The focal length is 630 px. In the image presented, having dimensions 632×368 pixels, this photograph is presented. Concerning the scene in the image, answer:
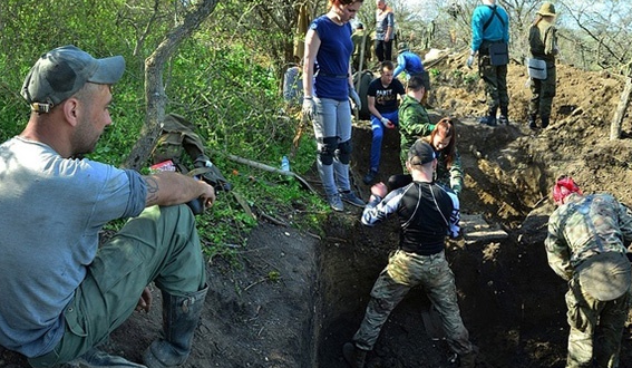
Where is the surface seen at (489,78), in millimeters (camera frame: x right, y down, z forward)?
(2521, -1527, 9042)

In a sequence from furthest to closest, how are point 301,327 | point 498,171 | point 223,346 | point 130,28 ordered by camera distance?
1. point 498,171
2. point 130,28
3. point 301,327
4. point 223,346

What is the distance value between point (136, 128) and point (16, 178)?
347cm

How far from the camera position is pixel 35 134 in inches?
107

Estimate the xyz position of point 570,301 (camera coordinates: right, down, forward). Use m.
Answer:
(2.19, 1.02, 5.36)

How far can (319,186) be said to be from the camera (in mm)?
7091

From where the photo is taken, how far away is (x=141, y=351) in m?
3.50

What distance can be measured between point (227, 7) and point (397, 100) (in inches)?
98.1

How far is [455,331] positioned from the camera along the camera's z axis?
19.0 ft

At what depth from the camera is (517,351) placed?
660cm

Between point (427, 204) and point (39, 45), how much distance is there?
4.16m

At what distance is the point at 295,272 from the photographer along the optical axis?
5492 mm

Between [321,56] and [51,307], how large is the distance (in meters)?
3.72

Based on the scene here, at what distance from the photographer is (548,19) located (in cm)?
884

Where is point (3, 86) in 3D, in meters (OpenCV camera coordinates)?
(-2.51, -0.79, 5.29)

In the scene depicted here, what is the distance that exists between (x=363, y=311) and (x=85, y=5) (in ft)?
14.7

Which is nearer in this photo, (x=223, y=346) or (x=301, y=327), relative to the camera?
(x=223, y=346)

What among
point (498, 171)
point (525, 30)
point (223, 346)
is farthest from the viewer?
point (525, 30)

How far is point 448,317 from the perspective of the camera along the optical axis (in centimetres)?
572

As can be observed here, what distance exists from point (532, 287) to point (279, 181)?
2.98 meters

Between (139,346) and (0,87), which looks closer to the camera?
(139,346)

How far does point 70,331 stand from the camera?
2.85 metres

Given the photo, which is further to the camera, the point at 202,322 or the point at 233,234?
the point at 233,234
